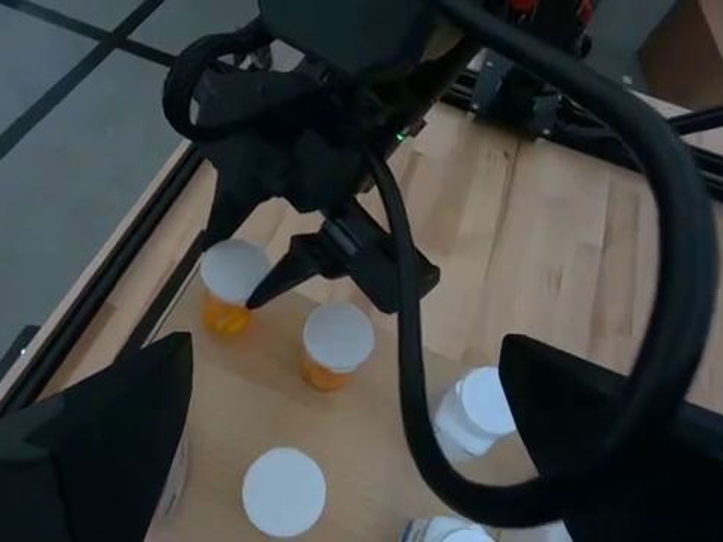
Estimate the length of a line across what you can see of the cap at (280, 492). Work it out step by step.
Real size: about 4.3 cm
Endpoints: (243, 492), (324, 492)
Size in pixels = 324 - 243 = 81 px
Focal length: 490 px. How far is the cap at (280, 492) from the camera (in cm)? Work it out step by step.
Distance = focal length * real size / size in pixels = 490 * 4.3 / 81 = 26.0 cm
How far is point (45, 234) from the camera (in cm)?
151.9
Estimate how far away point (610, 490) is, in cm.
7.5
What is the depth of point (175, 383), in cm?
9.2
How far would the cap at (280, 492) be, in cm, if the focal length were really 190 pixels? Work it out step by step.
Distance = focal length * real size / size in pixels = 190 * 4.3 / 81 = 10.1 cm
